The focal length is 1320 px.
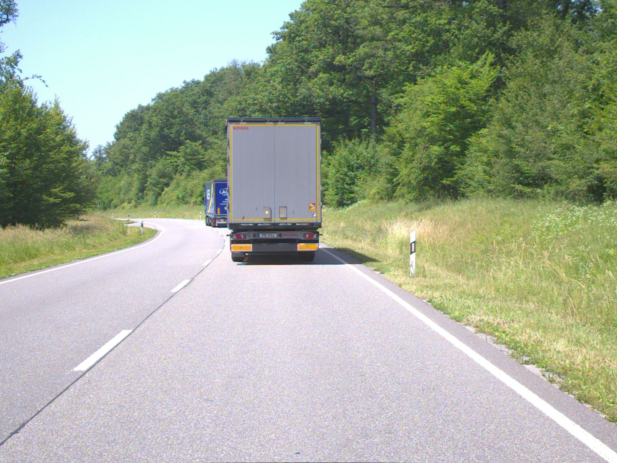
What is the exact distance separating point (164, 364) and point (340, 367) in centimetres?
172

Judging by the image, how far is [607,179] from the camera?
127ft

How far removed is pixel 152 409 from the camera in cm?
1002

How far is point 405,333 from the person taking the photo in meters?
16.3

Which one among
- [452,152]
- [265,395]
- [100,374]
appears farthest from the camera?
[452,152]

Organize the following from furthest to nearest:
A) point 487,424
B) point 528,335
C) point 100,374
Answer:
point 528,335 > point 100,374 > point 487,424

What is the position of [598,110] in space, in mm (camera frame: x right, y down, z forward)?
(9248, -3837, 42190)

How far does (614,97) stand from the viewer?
42152 mm

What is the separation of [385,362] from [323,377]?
133 cm

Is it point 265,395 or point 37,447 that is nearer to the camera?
point 37,447

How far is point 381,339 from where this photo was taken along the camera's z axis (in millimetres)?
15445

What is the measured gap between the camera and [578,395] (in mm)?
11006

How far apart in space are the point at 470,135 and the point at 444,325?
47.5 metres

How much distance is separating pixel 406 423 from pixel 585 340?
628cm

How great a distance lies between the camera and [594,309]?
1871cm

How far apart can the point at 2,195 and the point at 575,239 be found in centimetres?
3305

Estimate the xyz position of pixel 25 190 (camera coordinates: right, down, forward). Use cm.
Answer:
(-1503, -214, 7006)

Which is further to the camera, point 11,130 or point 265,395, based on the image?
point 11,130

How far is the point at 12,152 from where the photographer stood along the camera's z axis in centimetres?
6939

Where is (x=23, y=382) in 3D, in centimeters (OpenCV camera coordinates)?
(-247, 130, 1143)

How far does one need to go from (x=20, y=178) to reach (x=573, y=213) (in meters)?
35.1

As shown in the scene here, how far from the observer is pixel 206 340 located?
1520 centimetres
